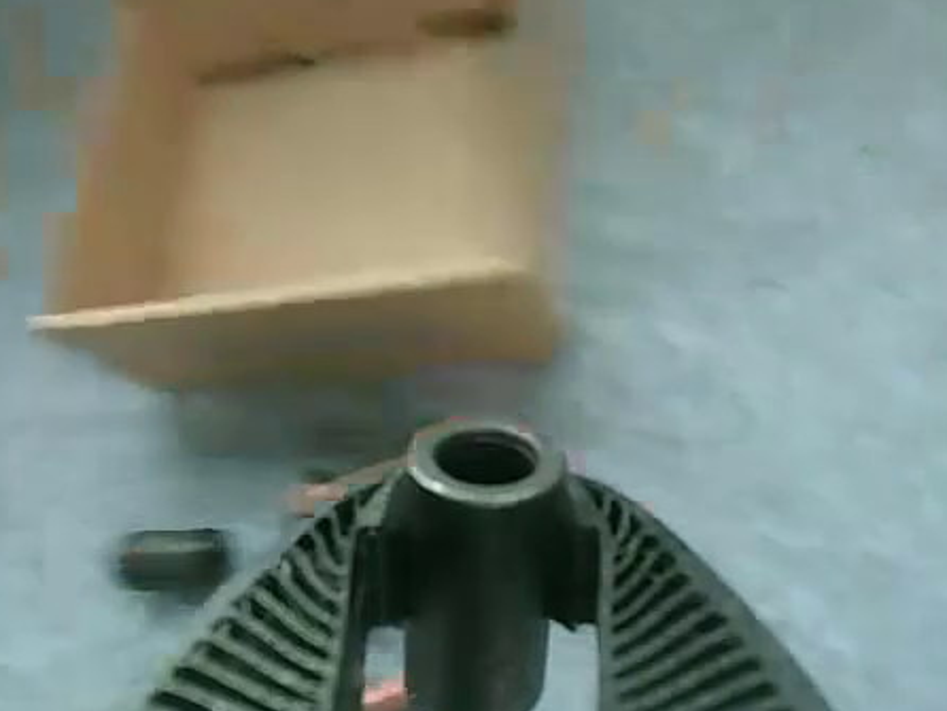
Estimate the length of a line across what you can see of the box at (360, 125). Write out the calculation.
True size: about 15.8 cm
Endpoints: (81, 142), (560, 113)
Apparent size = sqrt((560 - 81)^2 + (142 - 113)^2) = 480 px
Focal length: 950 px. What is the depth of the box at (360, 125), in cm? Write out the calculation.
Distance = focal length * true size / apparent size = 950 * 15.8 / 480 = 31.3 cm
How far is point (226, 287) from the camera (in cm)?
33.2
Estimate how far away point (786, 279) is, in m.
0.271
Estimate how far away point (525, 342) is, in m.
0.278
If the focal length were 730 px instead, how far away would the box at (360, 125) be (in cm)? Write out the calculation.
Distance = focal length * true size / apparent size = 730 * 15.8 / 480 = 24.0 cm
